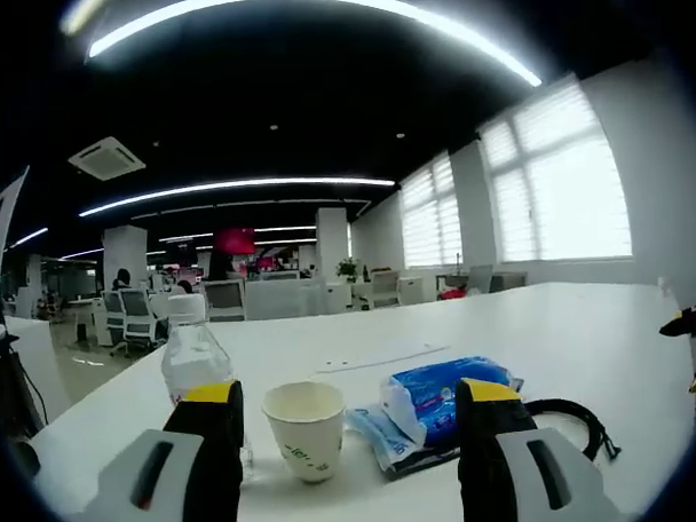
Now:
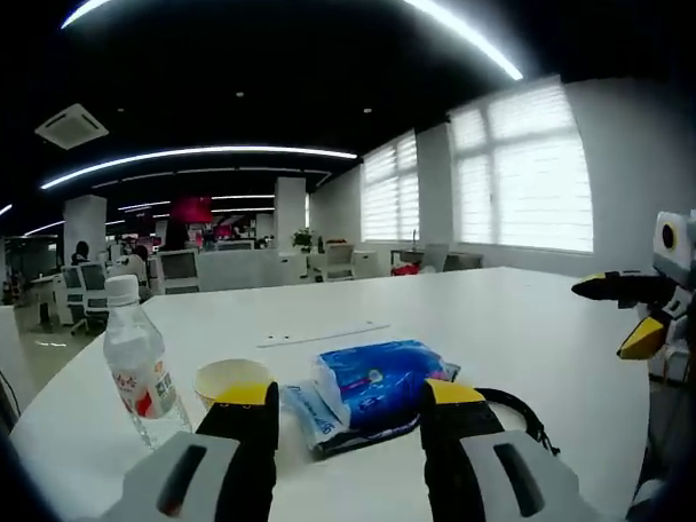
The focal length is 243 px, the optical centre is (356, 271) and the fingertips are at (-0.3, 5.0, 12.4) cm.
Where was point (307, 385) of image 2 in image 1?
[375, 407]
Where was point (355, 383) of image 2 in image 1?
[428, 401]
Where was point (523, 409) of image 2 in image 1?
[585, 415]
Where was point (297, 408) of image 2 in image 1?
[367, 430]
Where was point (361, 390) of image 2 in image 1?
[434, 408]
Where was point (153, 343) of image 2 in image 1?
[220, 366]
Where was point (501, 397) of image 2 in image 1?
[566, 407]
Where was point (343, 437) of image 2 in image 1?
[417, 457]
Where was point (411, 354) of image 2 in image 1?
[481, 369]
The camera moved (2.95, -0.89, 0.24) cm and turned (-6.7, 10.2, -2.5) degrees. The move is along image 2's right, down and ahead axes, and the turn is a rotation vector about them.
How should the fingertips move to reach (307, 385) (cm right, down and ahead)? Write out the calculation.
Same point in image 1: (375, 407)
Lens distortion: too large to triangulate
Depth by eye ≈ 27.8 cm
Right of the camera ≈ -6.2 cm
Down from the camera ≈ 14.4 cm
Offset = (right, down, depth) - fingertips = (-6.2, 14.4, 27.8) - (-0.3, 5.0, 12.4) = (-5.9, 9.4, 15.4) cm
If I closed now, would that point be between the fingertips? no
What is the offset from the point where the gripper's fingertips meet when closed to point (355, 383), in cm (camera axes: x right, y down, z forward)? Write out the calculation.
Same point in image 1: (428, 401)
Lens distortion: too large to triangulate
Depth by eye ≈ 23.2 cm
Right of the camera ≈ -0.1 cm
Down from the camera ≈ 11.6 cm
Offset = (right, down, depth) - fingertips = (-0.1, 11.6, 23.2) - (-0.3, 5.0, 12.4) = (0.2, 6.6, 10.8) cm
If I closed now, would that point be between the fingertips? no
